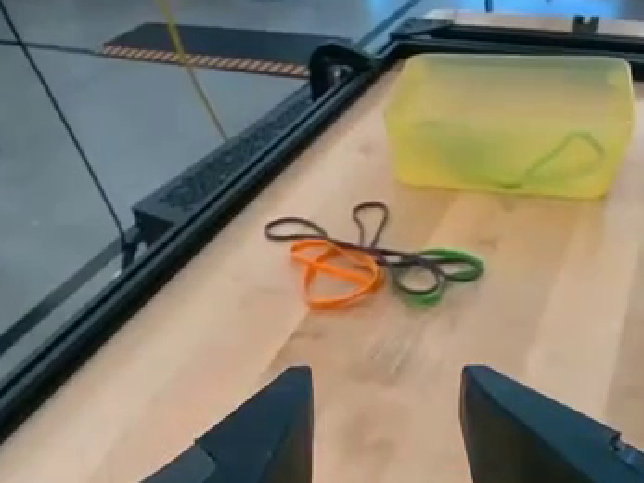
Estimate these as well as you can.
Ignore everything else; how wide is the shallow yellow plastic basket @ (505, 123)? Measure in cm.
Somewhere near 18 cm.
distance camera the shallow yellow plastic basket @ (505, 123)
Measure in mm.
The camera is 448 mm from the shallow yellow plastic basket @ (505, 123).
